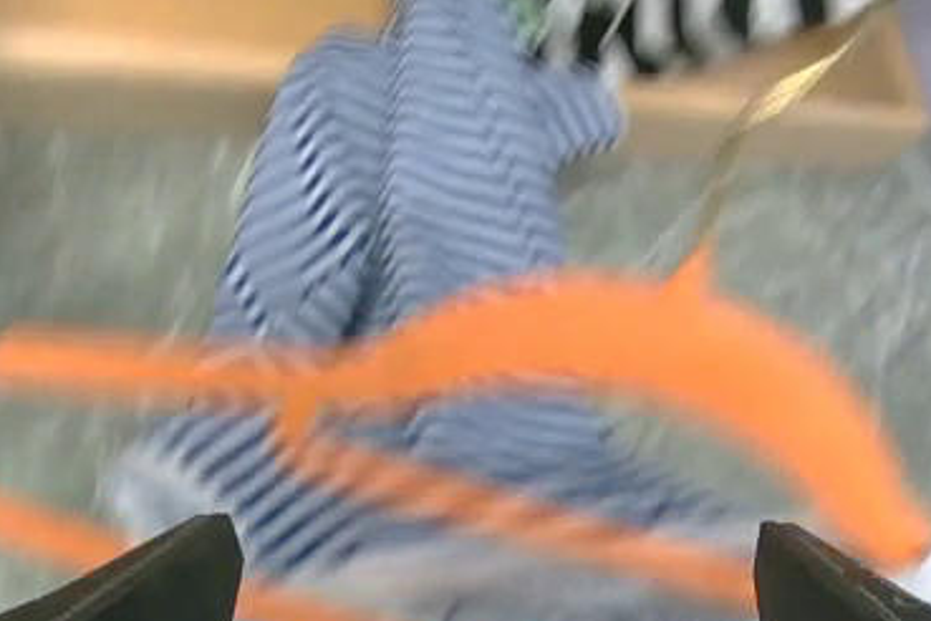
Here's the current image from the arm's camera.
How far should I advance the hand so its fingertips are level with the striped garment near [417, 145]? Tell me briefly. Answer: Around 29.2 centimeters to go.
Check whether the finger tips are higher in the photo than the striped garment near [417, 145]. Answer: No.
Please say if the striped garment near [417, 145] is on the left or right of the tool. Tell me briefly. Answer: Should be left.
